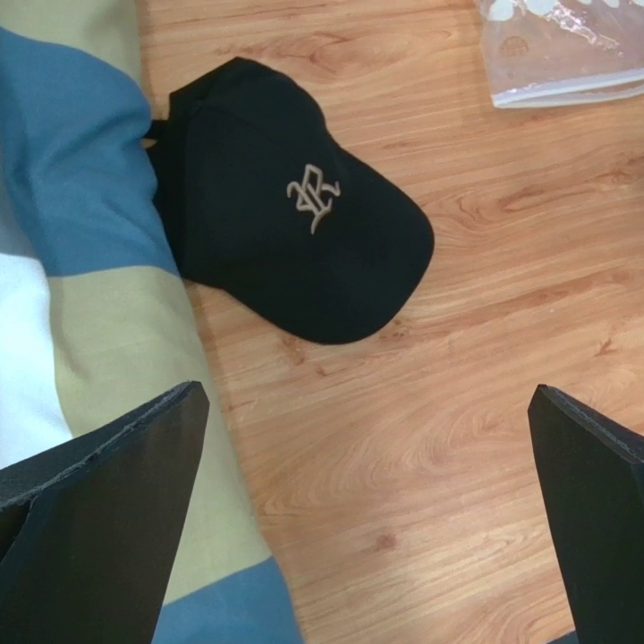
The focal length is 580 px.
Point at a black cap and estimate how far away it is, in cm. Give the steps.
Pixel: (296, 231)
Edges: (171, 108), (382, 326)
Apparent size = sqrt((382 - 171)^2 + (326 - 108)^2) = 303 px
Physical size ≈ 23.6 cm
Distance from the camera = focal length * physical size / apparent size = 580 * 23.6 / 303 = 45.2 cm
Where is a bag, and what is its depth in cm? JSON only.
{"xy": [574, 52], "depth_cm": 61.9}
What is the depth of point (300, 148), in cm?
42.9
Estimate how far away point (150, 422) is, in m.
0.113
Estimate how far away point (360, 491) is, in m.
0.458
